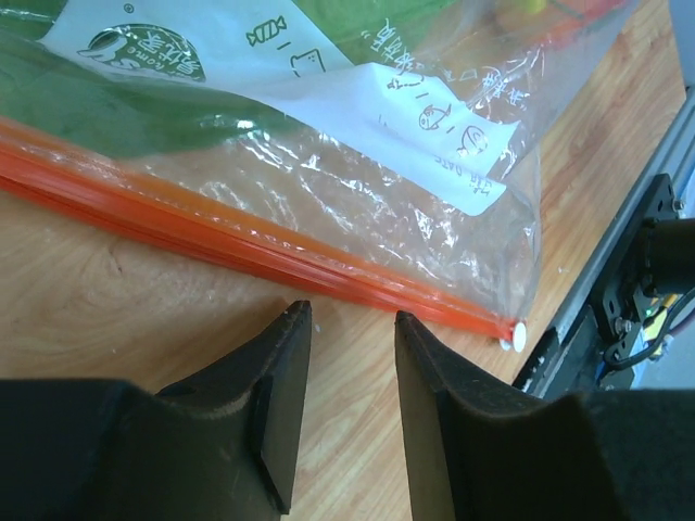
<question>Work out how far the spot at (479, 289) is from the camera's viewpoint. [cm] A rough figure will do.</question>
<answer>22 centimeters</answer>
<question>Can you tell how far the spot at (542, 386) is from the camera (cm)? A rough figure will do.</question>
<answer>27 centimeters</answer>
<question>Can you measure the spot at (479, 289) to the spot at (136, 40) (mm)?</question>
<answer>179 millimeters</answer>
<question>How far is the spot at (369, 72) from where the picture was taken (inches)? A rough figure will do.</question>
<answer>7 inches</answer>
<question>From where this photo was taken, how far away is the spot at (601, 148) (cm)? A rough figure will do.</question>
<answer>33 centimeters</answer>
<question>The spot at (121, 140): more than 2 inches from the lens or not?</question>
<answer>yes</answer>
